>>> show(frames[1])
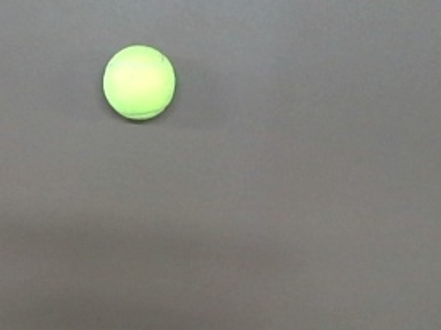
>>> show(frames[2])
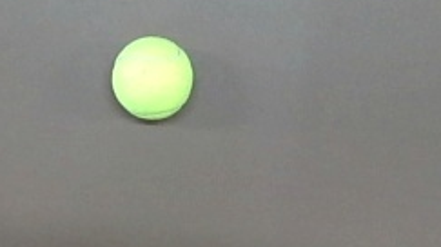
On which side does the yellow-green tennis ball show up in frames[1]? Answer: left
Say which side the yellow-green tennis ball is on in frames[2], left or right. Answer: left
